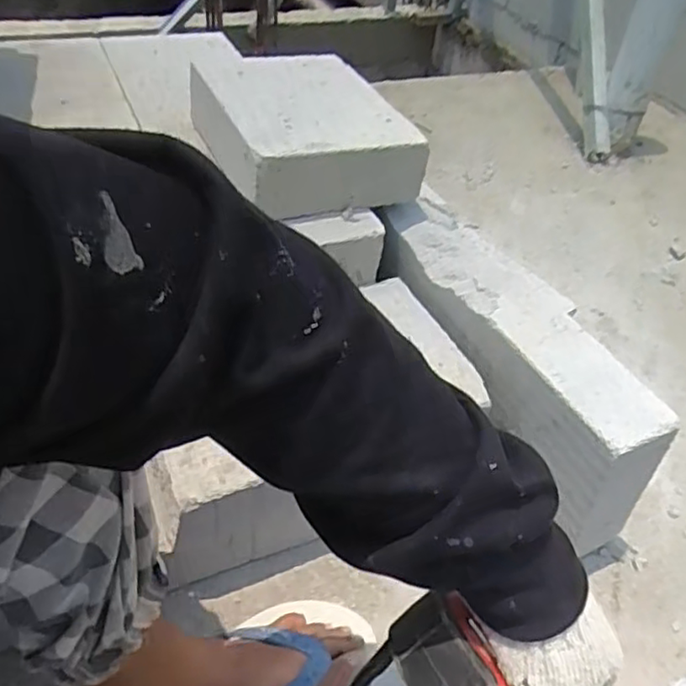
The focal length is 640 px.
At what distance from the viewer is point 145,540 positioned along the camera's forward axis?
0.41 meters

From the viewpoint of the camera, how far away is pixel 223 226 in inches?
7.97

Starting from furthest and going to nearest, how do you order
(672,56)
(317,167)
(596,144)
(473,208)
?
(672,56) → (596,144) → (473,208) → (317,167)

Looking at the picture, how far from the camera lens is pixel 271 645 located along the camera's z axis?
1.738 feet

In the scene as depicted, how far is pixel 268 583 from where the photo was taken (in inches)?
24.52

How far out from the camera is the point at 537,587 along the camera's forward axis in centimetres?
29.2

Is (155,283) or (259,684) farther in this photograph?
(259,684)

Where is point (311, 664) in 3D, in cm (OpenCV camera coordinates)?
(-2.5, 25.6, 51.9)

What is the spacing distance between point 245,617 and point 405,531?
15.17 inches

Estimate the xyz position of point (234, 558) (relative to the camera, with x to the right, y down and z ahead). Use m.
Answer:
(-0.104, 0.204, 0.614)

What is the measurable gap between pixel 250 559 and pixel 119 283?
0.50 meters

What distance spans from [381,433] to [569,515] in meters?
0.42

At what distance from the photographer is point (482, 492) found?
270 millimetres

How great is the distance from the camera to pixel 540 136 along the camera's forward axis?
1313 millimetres

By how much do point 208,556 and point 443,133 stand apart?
0.99 metres

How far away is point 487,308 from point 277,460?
17.31 inches

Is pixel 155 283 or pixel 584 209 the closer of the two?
pixel 155 283

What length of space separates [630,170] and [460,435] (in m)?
1.22

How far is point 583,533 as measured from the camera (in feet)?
2.02

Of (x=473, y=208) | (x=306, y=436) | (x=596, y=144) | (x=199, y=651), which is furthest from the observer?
(x=596, y=144)

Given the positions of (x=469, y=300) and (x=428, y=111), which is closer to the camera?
(x=469, y=300)

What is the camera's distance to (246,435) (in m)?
0.23

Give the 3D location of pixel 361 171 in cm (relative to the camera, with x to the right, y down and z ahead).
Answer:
(1.9, -17.9, 66.5)
